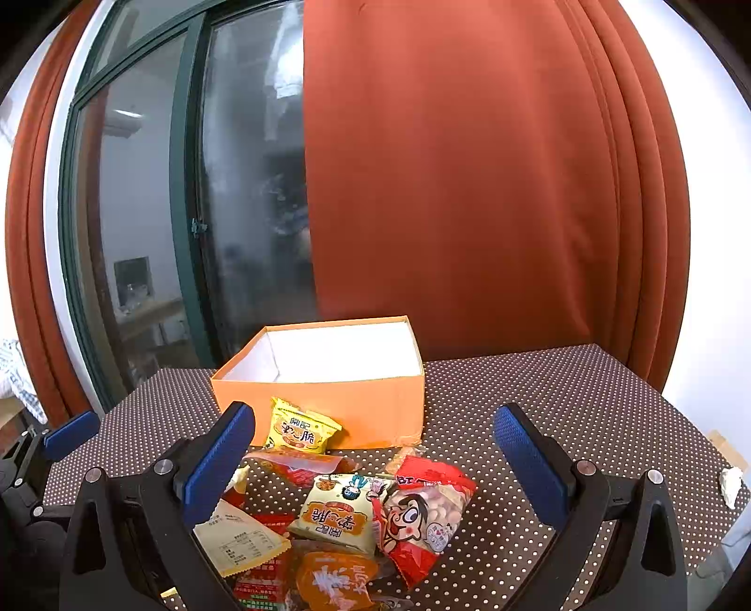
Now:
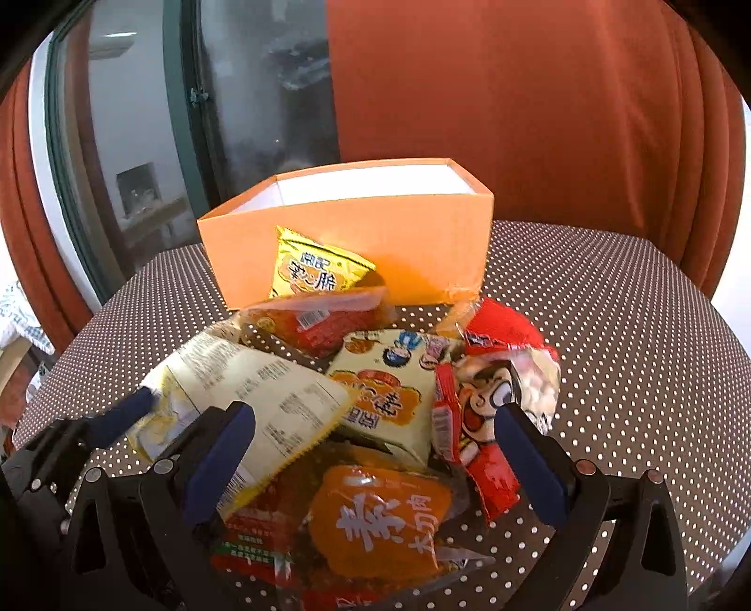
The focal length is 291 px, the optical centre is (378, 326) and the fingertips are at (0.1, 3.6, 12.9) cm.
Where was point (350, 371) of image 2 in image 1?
[320, 502]
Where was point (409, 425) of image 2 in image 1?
[361, 535]
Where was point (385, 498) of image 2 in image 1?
[338, 567]
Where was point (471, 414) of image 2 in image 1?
[393, 525]
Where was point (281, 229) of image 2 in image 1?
[276, 399]
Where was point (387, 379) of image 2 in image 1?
[345, 507]
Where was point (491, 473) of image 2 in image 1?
[404, 555]
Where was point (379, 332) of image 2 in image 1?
[338, 476]
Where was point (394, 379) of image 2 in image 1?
[349, 507]
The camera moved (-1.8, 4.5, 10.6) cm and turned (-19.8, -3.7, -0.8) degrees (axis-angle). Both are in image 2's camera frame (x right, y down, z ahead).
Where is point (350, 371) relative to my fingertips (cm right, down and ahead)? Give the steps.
Match in image 1: (320, 502)
Lens distortion: too large to triangulate
Estimated depth ≈ 17.1 cm
Right of the camera = (x - centre x) * depth / focal length = (350 - 378) * 17.1 / 291 = -1.6 cm
Down from the camera = (y - centre y) * depth / focal length = (371 - 326) * 17.1 / 291 = 2.6 cm
From the fingertips = (right, down, depth) - fingertips = (-1.6, 2.6, 17.1) - (0.1, 3.6, 12.9) = (-1.7, -1.0, 4.2) cm
Would closing now pinch that exact spot? no
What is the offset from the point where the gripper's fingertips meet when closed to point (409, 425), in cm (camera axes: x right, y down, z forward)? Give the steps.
Match in image 1: (361, 535)
Lens distortion: too large to triangulate
Estimated depth ≈ 14.5 cm
Right of the camera ≈ 1.6 cm
Down from the camera ≈ 5.1 cm
From the fingertips = (right, down, depth) - fingertips = (1.6, 5.1, 14.5) - (0.1, 3.6, 12.9) = (1.5, 1.5, 1.6) cm
Would closing now pinch that exact spot? no
